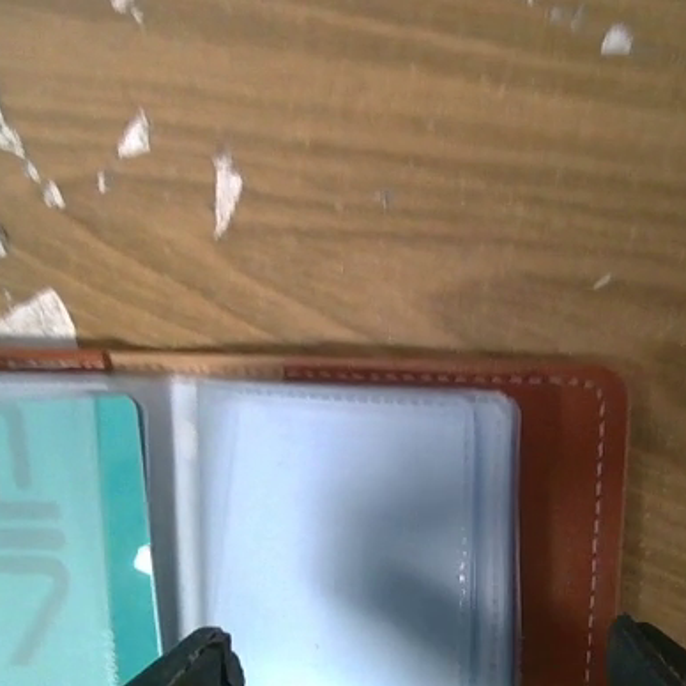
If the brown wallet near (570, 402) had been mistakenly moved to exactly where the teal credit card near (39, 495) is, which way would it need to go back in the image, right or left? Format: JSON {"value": "right"}
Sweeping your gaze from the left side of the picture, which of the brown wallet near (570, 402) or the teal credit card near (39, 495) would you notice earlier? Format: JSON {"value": "the teal credit card"}
